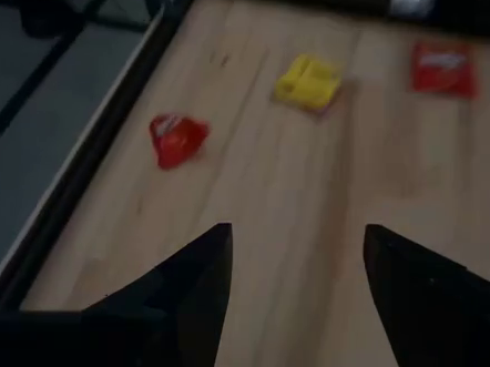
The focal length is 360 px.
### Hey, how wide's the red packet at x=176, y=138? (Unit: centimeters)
6.3 centimeters.

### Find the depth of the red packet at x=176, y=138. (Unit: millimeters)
394 millimeters.

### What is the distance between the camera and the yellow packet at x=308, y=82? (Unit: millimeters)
440 millimeters.

